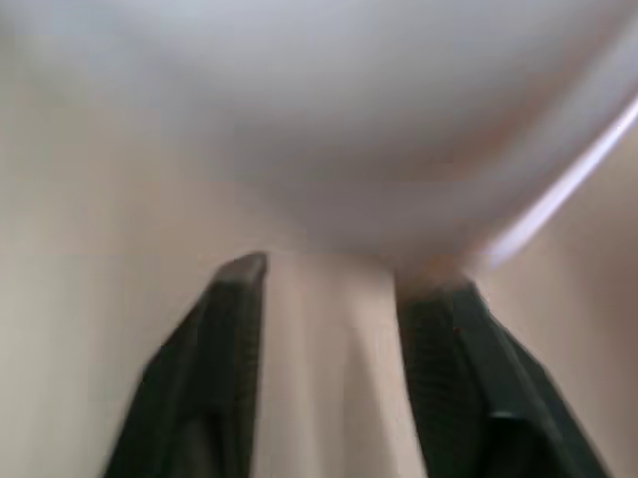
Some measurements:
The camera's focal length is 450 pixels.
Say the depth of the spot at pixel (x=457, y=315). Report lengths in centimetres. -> 6.8 cm
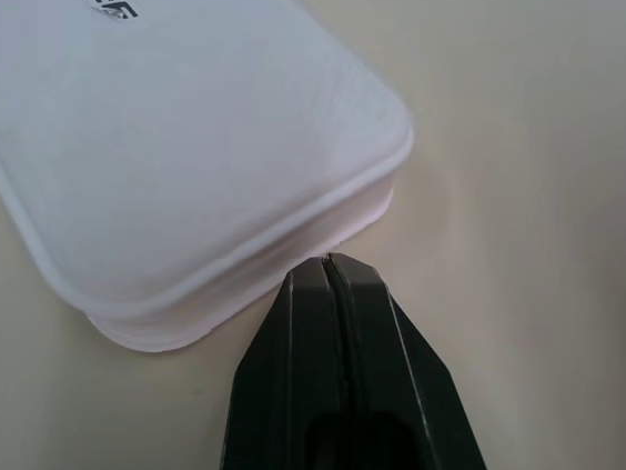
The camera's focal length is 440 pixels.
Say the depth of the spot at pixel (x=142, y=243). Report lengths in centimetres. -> 7.9 cm
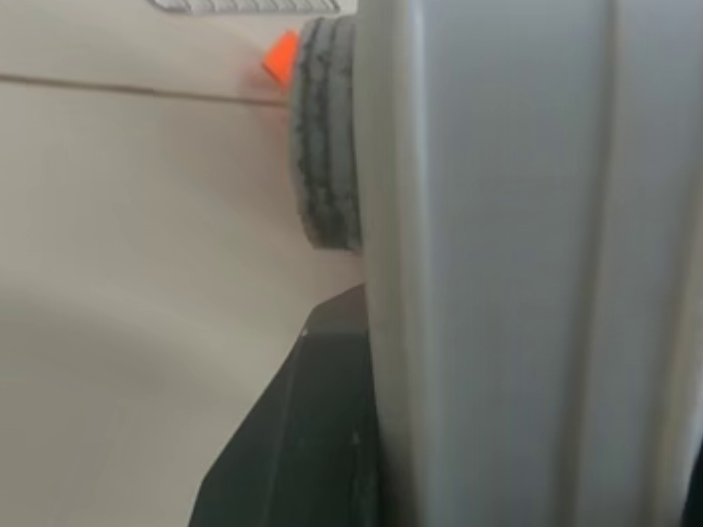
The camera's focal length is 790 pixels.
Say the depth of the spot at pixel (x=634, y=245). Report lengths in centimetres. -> 5.4 cm
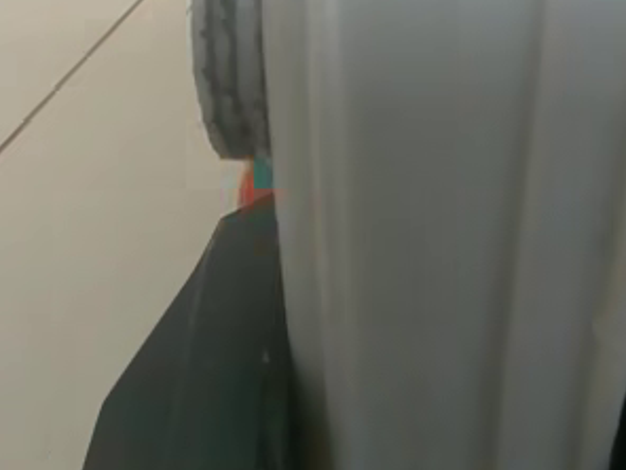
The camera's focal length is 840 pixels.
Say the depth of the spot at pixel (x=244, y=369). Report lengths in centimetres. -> 6.1 cm
